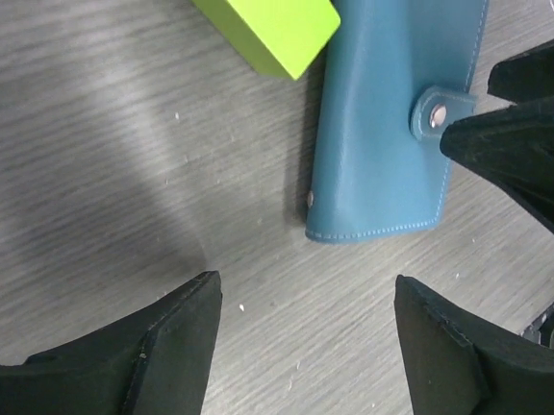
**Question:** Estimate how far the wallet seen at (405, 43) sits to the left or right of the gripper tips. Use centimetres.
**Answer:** 4 centimetres right

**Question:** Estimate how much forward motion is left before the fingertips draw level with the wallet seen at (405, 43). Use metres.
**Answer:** ~0.07 metres

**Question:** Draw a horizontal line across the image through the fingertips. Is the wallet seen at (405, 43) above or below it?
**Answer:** above

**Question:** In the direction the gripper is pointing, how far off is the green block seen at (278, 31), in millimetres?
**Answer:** ~35 millimetres

